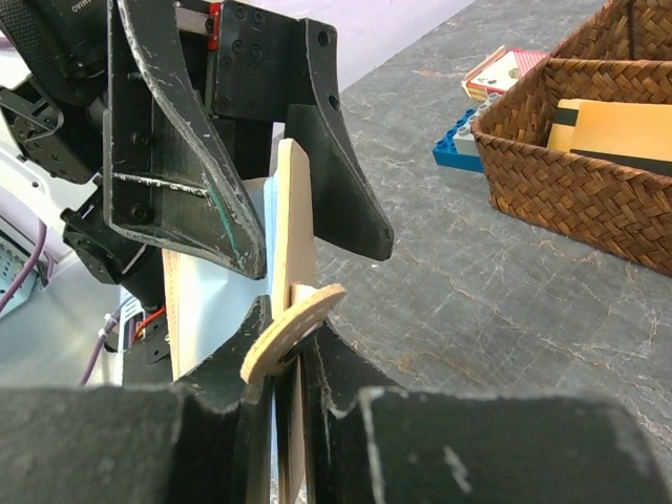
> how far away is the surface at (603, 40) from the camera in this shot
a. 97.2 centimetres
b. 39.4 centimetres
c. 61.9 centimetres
b. 39.4 centimetres
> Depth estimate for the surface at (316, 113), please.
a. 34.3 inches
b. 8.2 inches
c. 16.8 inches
b. 8.2 inches
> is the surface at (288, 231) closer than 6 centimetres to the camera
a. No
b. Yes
a. No
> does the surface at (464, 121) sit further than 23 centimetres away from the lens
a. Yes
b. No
a. Yes
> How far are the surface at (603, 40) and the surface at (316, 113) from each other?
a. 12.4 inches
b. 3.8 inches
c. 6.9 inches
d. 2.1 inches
a. 12.4 inches
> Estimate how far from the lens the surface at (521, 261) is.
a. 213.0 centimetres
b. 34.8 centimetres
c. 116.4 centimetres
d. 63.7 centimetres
b. 34.8 centimetres
